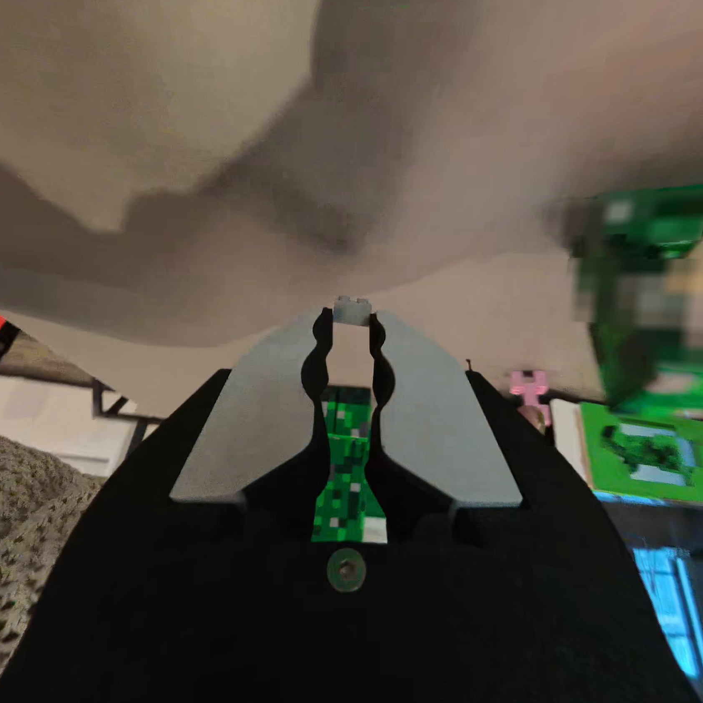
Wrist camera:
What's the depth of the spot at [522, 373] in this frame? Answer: 26 cm from the camera.
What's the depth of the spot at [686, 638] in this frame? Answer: 382 cm from the camera.
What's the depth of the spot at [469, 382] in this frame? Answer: 9 cm from the camera.
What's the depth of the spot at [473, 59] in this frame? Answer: 8 cm from the camera.
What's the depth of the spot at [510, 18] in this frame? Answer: 7 cm from the camera.
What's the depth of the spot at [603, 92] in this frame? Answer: 8 cm from the camera.
